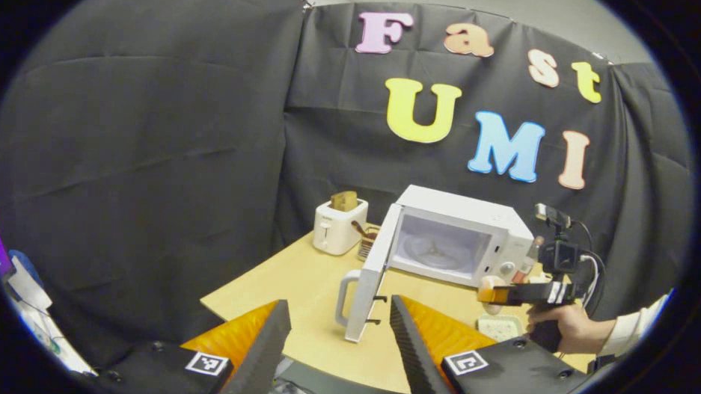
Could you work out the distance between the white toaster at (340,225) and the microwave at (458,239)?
16.9 in
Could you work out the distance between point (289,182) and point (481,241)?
39.1 in
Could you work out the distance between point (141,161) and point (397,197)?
43.0 in
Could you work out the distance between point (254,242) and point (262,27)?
50.3 in
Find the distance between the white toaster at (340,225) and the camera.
31.4 in
